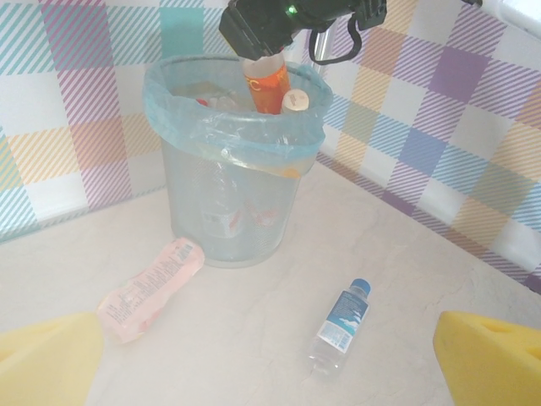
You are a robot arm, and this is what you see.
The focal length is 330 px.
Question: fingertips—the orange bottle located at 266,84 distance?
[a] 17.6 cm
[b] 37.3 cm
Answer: b

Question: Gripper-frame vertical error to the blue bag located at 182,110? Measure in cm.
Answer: Up by 0.3 cm

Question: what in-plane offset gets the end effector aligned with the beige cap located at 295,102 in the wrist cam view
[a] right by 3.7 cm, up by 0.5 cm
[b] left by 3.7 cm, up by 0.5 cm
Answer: a

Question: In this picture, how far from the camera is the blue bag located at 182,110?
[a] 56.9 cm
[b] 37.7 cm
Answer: b

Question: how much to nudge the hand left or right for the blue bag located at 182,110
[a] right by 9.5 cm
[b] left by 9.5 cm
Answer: b

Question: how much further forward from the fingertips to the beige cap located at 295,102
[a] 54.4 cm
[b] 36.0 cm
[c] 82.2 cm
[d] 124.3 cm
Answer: b

